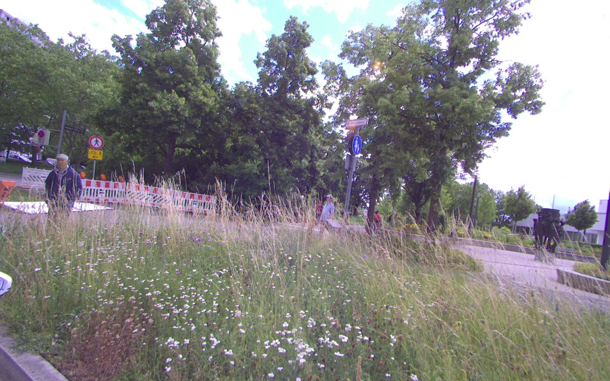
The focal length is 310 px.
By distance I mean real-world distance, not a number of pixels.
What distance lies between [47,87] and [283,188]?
25.0 m

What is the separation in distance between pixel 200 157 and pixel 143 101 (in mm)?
6390

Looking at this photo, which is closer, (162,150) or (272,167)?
(162,150)

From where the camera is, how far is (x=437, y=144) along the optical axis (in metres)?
11.6

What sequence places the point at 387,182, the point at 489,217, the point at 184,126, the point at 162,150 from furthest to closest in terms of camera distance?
the point at 489,217 > the point at 162,150 > the point at 387,182 > the point at 184,126

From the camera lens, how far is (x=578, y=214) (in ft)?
104

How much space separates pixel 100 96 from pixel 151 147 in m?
3.83

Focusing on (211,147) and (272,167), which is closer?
(211,147)

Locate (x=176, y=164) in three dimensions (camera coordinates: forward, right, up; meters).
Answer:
(18.64, -7.70, 1.95)

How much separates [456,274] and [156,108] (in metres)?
14.3

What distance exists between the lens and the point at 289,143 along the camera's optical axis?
2127cm

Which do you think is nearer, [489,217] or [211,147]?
[211,147]

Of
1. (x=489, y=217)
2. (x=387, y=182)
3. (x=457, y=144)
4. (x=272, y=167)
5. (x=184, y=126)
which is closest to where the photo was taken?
(x=457, y=144)

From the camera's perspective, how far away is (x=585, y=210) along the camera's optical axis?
30922 mm

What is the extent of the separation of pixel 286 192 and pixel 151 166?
7.96 metres

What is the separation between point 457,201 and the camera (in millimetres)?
75782

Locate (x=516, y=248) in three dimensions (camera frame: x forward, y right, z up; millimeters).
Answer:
(25801, 17313, -3929)

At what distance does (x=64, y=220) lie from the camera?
13.4ft

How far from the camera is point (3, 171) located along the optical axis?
27.9 meters

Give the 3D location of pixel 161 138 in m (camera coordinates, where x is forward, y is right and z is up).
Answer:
(18.19, -8.39, 3.39)

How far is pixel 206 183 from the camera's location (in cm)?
1716

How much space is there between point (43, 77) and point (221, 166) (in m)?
24.8

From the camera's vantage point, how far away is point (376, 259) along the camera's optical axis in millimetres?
5898
